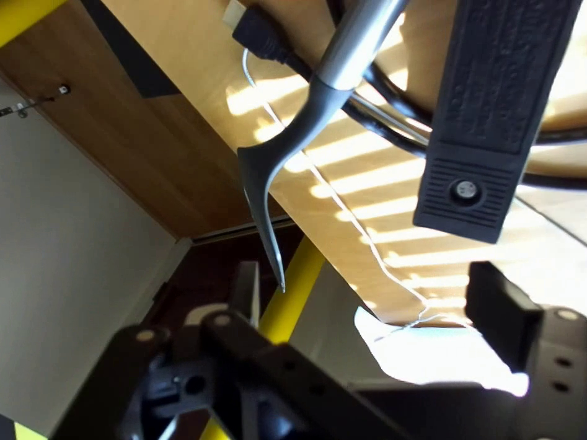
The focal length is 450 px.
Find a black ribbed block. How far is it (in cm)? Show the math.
Location: (492, 123)
Edges: (438, 98), (540, 123)
Span in pixels = √((540 - 438)² + (123 - 98)²) = 105 px
True span ≈ 3.7 cm
Depth = focal length · true span / span in pixels = 450 · 3.7 / 105 = 15.9 cm
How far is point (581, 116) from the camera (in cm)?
22.0
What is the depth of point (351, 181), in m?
0.313
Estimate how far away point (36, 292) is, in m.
1.642
